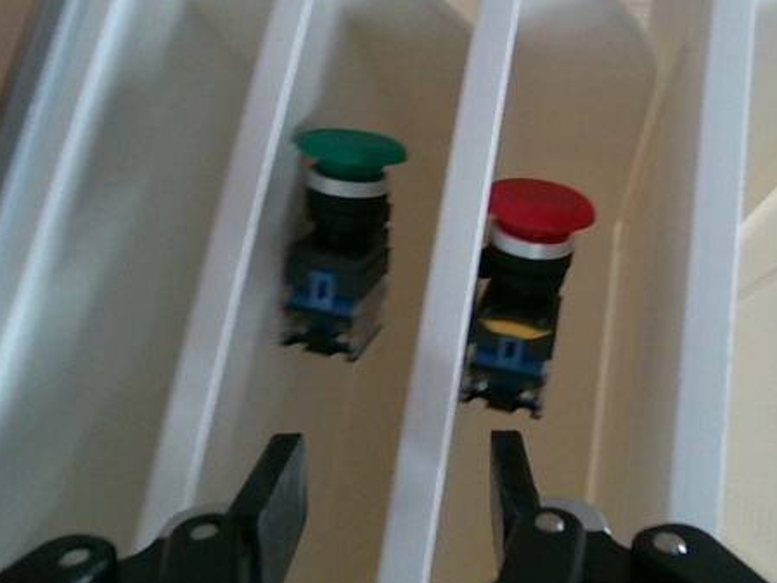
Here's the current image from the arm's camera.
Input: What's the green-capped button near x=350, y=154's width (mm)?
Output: Around 18 millimeters.
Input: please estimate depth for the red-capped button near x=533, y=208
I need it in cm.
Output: Around 22 centimeters.
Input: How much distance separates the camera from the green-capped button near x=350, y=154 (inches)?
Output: Around 9 inches.
